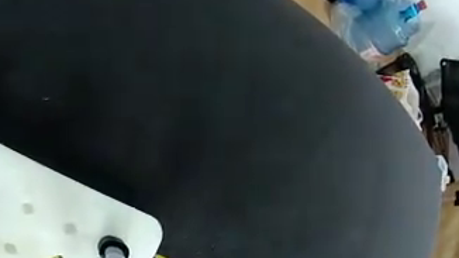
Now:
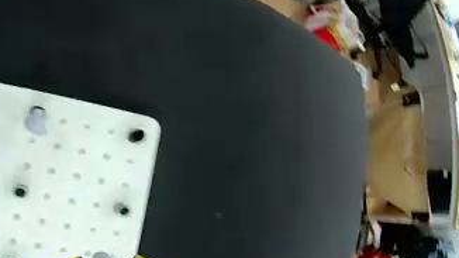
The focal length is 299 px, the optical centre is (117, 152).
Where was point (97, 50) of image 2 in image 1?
[87, 71]
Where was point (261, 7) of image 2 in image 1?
[355, 58]
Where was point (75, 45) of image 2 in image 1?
[50, 57]
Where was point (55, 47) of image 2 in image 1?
[17, 54]
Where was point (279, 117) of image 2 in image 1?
[353, 231]
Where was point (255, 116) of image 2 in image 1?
[324, 228]
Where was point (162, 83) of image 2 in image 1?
[190, 154]
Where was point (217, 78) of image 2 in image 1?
[284, 159]
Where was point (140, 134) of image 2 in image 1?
[118, 247]
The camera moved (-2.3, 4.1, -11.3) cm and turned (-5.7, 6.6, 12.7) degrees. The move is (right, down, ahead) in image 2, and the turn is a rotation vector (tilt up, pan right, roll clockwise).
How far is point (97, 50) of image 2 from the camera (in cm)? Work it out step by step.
Match in image 1: (87, 71)
Lens distortion: too large to triangulate
Depth ~ 24.5 cm
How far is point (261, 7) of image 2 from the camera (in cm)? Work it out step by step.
Match in image 1: (355, 58)
Lens distortion: too large to triangulate
Depth ~ 30.0 cm
